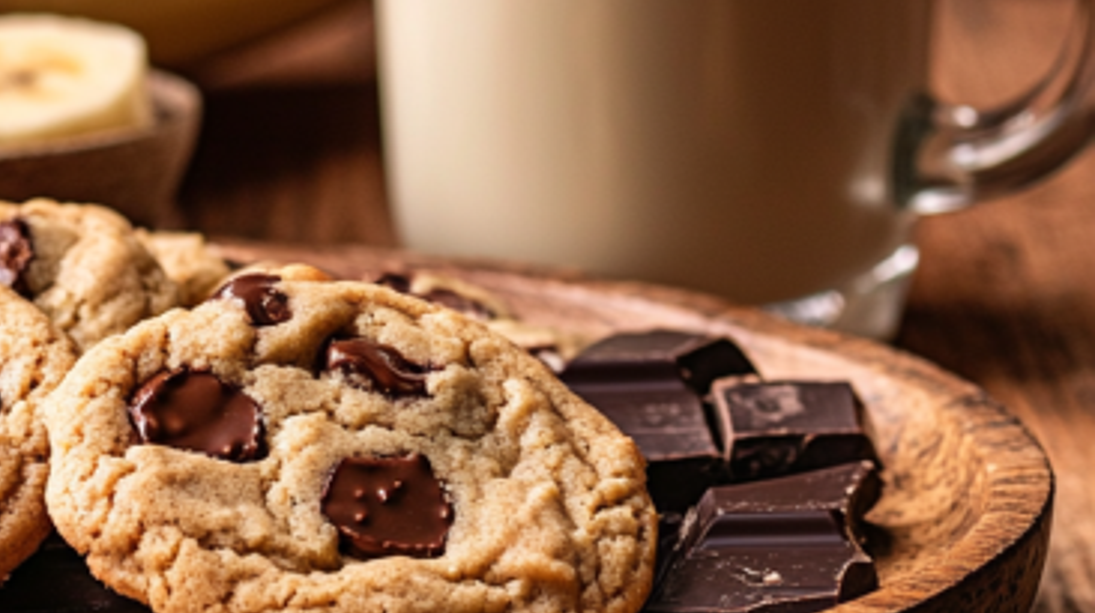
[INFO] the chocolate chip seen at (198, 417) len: 0.017 m.
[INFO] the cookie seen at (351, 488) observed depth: 0.458 m.
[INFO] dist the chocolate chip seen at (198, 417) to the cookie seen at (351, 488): 0.021 m.
